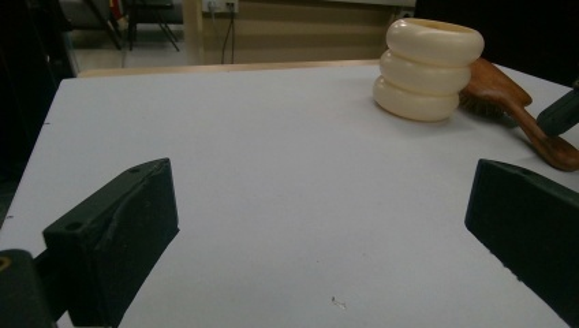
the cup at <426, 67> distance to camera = 31.7 centimeters
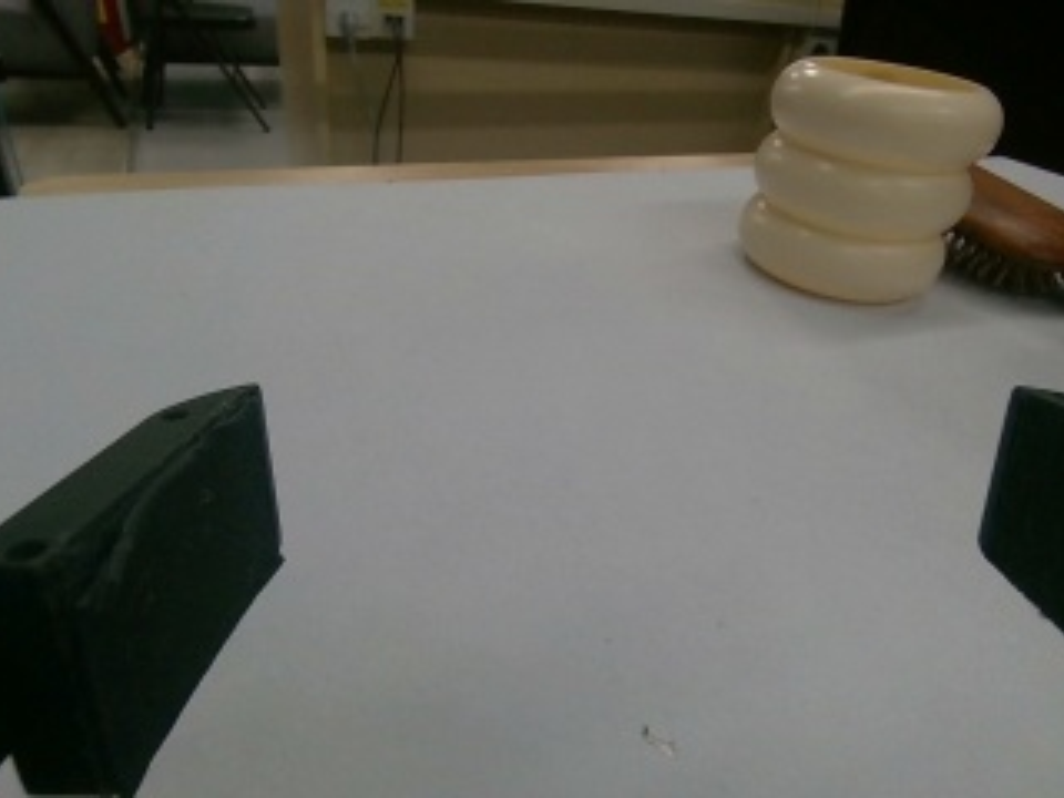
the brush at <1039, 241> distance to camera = 36.5 centimeters
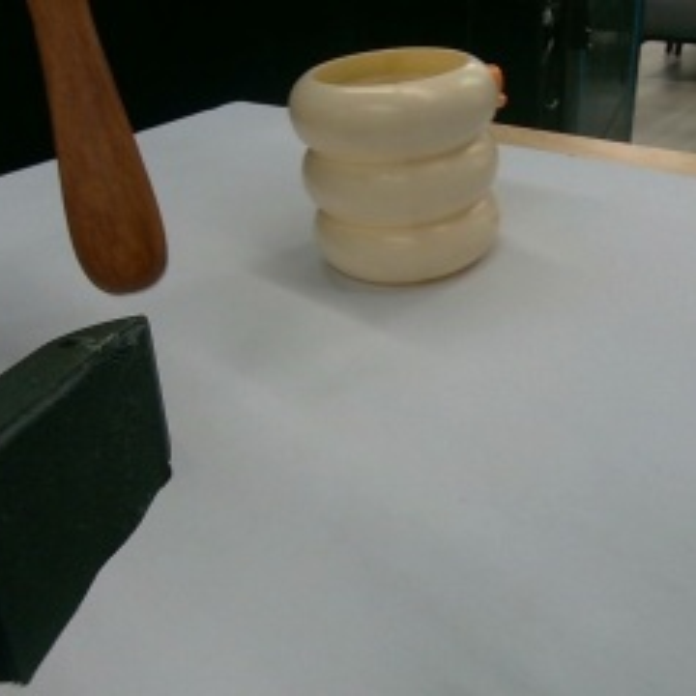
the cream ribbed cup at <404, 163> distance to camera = 29.3 centimeters
